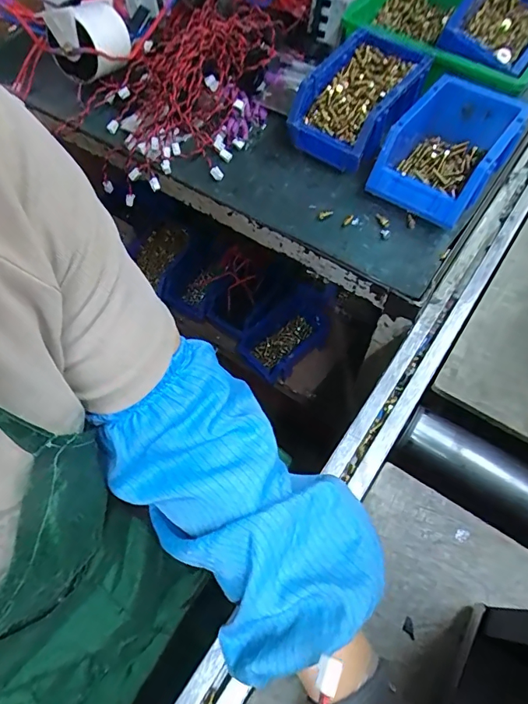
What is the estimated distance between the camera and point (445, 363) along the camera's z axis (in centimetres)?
43.7

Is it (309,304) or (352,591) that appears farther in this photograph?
(309,304)

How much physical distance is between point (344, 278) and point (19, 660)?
463mm

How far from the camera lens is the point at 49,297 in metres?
0.204

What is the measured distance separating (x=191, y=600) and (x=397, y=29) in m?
0.766

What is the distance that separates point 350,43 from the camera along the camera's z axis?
538mm

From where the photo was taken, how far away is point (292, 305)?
887 millimetres

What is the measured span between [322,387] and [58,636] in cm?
58.1

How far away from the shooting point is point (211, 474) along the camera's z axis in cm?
28.4

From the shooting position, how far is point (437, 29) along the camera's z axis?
58.7 centimetres

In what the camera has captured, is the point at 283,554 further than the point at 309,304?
No

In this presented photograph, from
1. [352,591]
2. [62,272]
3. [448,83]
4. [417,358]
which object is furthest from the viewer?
[448,83]

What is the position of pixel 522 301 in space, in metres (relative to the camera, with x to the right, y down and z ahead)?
(0.281, -0.055, 0.478)

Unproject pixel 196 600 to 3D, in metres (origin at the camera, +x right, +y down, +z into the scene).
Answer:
(-0.079, 0.291, 0.517)

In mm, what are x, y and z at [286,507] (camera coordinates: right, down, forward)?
(14, 98, 278)

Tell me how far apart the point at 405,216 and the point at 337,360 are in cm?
40.6

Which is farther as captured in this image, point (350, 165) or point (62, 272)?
point (350, 165)

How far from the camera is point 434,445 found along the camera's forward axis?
427mm

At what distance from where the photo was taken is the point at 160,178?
548 mm

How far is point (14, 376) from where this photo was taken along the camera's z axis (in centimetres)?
20.4

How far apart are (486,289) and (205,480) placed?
0.382 meters

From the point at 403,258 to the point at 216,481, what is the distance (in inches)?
12.86

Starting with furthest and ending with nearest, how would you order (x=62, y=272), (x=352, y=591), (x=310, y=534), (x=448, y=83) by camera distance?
(x=448, y=83) → (x=310, y=534) → (x=352, y=591) → (x=62, y=272)
